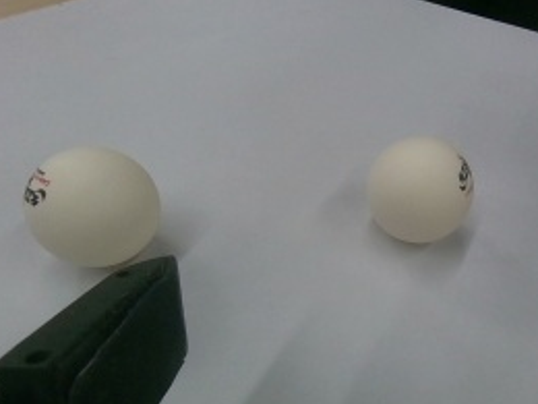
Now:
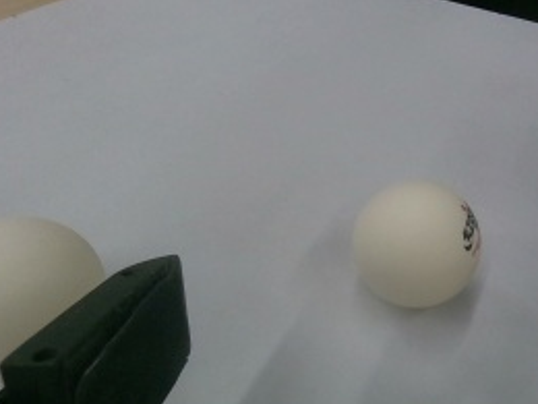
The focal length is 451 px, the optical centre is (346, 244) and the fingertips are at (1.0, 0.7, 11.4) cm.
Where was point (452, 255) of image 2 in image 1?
[449, 195]
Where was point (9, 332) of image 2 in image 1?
[91, 244]
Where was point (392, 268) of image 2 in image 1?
[400, 204]
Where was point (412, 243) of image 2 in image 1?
[417, 183]
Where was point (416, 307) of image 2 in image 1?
[418, 242]
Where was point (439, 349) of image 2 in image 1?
[437, 278]
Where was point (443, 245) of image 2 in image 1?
[443, 187]
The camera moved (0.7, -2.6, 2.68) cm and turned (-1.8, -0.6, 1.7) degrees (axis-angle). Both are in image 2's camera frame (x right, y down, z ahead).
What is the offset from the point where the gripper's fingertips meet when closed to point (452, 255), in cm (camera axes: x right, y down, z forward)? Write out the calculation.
Same point in image 1: (449, 195)
Lens distortion: small
Without the rotation = (449, 195) rotated by (1.8, 0.6, -1.7) degrees = (453, 177)
Shift in y = 177 - 255 = -78 px
Pixels from centre = 177 - 244 = -67 px
Depth = (focal length * move down - pixels from centre * move ahead) / shift = (451 * (-2.6) - (-67) * 2.68) / (-78) = (-1172.6 - (-179.56)) / (-78) = -993.04 / (-78) = 12.7 cm
Right of the camera = (x - centre x) * depth / focal length = (452 - 346) * 12.7 / 451 = 3.0 cm
Down from the camera = (y - centre y) * depth / focal length = (255 - 244) * 12.7 / 451 = 0.3 cm
Offset = (right, down, depth) - fingertips = (3.0, 0.3, 12.7) - (1.0, 0.7, 11.4) = (2.0, -0.4, 1.3) cm
Between the fingers? maybe
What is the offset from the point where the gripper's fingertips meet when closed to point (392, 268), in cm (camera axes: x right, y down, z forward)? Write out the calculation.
Same point in image 1: (400, 204)
Lens distortion: small
Without the rotation = (400, 204) rotated by (1.8, 0.6, -1.7) degrees = (404, 188)
Shift in y = 188 - 268 = -80 px
Pixels from centre = 188 - 244 = -56 px
Depth = (focal length * move down - pixels from centre * move ahead) / shift = (451 * (-2.6) - (-56) * 2.68) / (-80) = (-1172.6 - (-150.08)) / (-80) = -1022.52 / (-80) = 12.8 cm
Right of the camera = (x - centre x) * depth / focal length = (392 - 346) * 12.8 / 451 = 1.3 cm
Down from the camera = (y - centre y) * depth / focal length = (268 - 244) * 12.8 / 451 = 0.7 cm
Offset = (right, down, depth) - fingertips = (1.3, 0.7, 12.8) - (1.0, 0.7, 11.4) = (0.3, 0.0, 1.4) cm
Between the fingers? maybe
